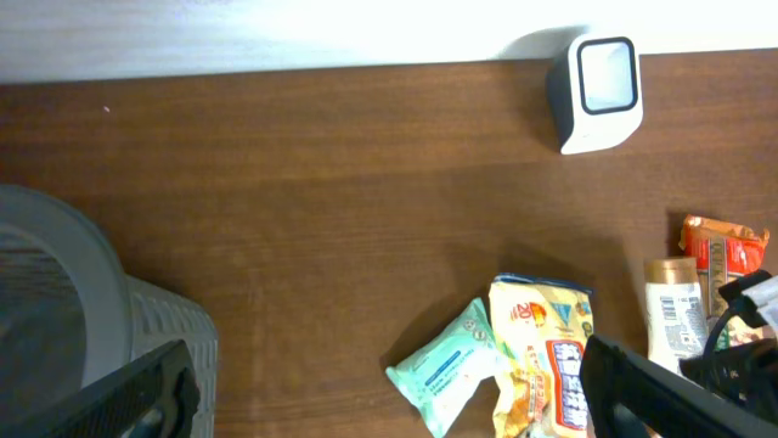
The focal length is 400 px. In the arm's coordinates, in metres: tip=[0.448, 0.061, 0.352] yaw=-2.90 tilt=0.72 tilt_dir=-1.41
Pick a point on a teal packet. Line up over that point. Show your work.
Teal packet: pixel (435, 377)
Where the gripper would land: (365, 333)
Error right in the image ≈ 0.074 m
Error up in the image ≈ -0.044 m
Image right, in the arm's axes = (cos(yaw), sin(yaw)) = (cos(-2.90), sin(-2.90)) = (-0.971, -0.239)
Image up, in the arm's axes = (-sin(yaw), cos(yaw)) = (0.239, -0.971)
Move = error right · image right + error up · image up = 0.074 · (-0.971, -0.239) + (-0.044) · (0.239, -0.971) = (-0.082, 0.025) m
New position = tip + move = (0.448, 0.061) + (-0.082, 0.025) = (0.366, 0.086) m
Length of the move = √((-0.082)² + 0.025²) = 0.086 m
Lined up before the move (within 0.02 m)? 0.086 ≥ 0.02, so no
